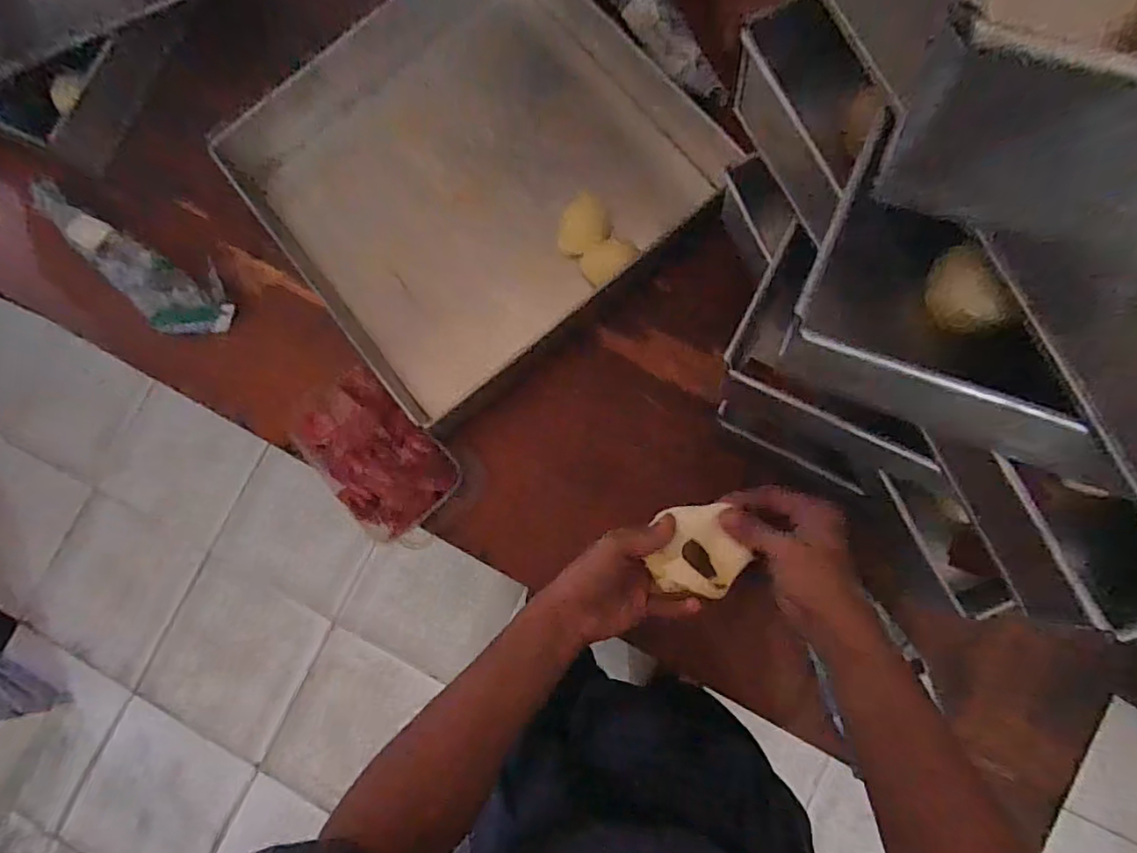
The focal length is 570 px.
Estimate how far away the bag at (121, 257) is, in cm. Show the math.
Edges: (31, 204), (235, 315)
Actual span ≈ 26.2 cm
Span in pixels = √((235 - 31)² + (315 - 204)²) = 232 px
Depth = focal length · actual span / span in pixels = 570 · 26.2 / 232 = 64.4 cm
